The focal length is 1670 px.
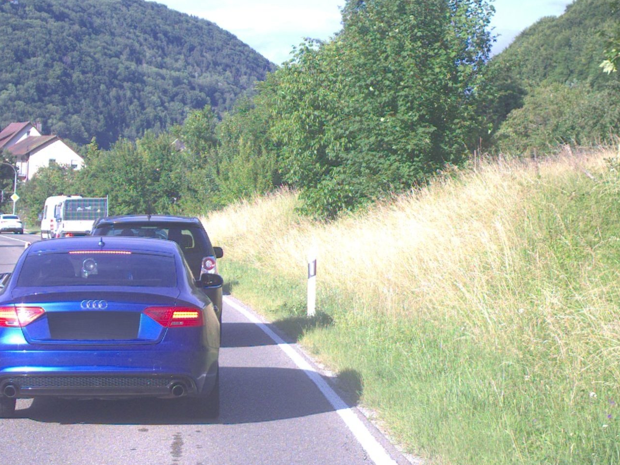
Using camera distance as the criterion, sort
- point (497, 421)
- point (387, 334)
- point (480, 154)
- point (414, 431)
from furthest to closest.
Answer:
1. point (480, 154)
2. point (387, 334)
3. point (414, 431)
4. point (497, 421)

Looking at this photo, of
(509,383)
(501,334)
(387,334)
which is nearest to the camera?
(509,383)

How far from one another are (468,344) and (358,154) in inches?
1179

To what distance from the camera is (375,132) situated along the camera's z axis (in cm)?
4775

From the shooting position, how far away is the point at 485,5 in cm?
4709

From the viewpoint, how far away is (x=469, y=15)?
46.7m

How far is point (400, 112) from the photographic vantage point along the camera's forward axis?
47479 mm

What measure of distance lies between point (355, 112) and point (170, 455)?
139ft

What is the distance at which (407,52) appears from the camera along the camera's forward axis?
46.1 meters

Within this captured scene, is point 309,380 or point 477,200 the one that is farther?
point 477,200

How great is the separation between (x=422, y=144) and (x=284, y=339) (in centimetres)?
2472

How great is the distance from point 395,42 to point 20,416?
117 feet

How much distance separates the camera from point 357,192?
176 ft

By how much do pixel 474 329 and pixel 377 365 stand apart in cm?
260

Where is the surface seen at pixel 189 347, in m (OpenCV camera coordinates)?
(-0.84, 0.80, 11.72)

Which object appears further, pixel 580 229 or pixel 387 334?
pixel 580 229

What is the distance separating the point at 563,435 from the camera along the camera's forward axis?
10390mm

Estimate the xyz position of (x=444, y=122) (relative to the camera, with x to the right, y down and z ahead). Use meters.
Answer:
(3.66, -2.99, 45.81)

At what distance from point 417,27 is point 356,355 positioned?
95.5 feet

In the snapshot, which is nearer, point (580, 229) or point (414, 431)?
point (414, 431)

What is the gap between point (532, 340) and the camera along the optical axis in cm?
1576

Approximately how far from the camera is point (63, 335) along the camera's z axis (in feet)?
38.3

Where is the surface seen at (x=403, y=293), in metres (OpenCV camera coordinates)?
(1.29, 0.83, 23.01)
